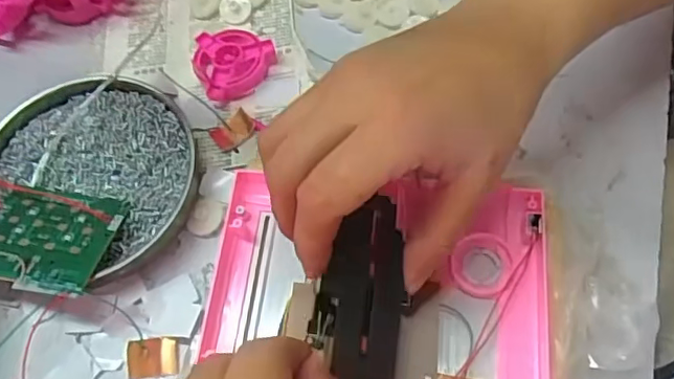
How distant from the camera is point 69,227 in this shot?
342mm

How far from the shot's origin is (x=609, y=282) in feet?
0.95

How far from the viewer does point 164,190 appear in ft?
1.20

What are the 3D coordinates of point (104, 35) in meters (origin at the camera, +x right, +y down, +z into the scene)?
(-0.169, -0.112, 0.434)

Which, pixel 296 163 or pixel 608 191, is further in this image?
pixel 608 191

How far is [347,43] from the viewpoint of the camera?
0.41 metres

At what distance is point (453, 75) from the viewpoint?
0.23 metres

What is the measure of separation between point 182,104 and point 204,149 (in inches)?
1.62

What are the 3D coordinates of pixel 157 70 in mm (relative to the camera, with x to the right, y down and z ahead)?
(-124, -82, 412)

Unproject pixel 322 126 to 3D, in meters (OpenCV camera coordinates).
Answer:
(-0.005, -0.024, 0.229)

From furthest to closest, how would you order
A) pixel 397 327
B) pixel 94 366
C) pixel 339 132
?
1. pixel 94 366
2. pixel 397 327
3. pixel 339 132

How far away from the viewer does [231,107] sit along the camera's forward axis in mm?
394

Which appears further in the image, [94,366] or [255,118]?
[255,118]

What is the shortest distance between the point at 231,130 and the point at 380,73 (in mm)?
180

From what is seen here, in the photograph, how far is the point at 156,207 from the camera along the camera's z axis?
0.36m

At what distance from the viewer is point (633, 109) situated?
37.1 centimetres

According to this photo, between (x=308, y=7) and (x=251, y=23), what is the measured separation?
0.04 meters

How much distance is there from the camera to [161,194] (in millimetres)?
367

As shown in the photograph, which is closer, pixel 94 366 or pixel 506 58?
pixel 506 58

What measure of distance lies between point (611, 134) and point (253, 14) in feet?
0.83

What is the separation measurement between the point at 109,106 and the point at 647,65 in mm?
338

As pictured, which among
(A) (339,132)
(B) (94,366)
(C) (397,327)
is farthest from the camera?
(B) (94,366)

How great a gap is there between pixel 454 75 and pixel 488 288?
0.410 feet
